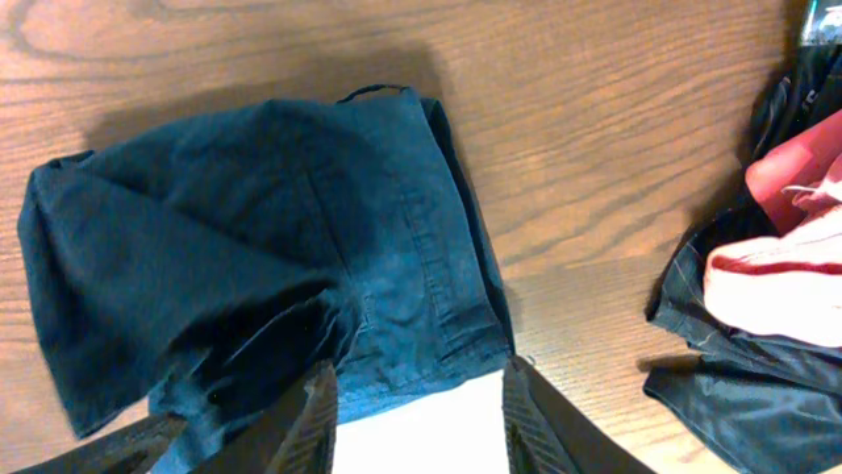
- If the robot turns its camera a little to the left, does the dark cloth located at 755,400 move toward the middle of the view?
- No
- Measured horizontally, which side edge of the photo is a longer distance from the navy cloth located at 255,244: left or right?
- Right
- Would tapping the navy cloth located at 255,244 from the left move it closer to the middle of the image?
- Yes
